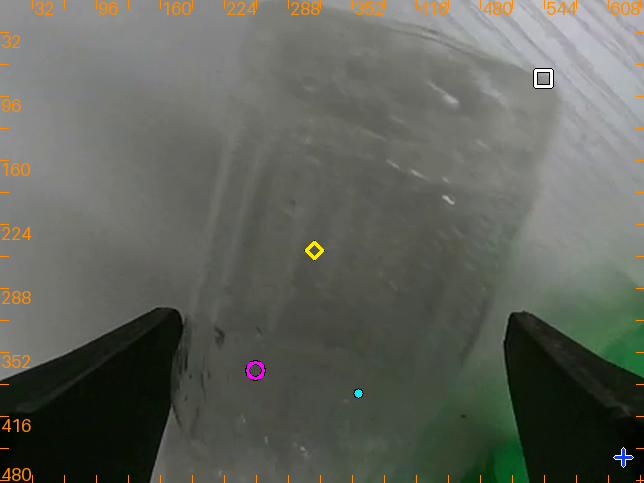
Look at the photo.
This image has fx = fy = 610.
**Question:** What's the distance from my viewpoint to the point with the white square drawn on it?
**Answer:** 5.8 inches

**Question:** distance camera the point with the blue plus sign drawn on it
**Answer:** 3.0 inches

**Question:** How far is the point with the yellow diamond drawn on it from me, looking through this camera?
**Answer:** 6.4 inches

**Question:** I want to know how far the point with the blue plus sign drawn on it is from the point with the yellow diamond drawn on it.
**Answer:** 3.9 inches

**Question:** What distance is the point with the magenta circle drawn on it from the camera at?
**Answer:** 6.9 inches

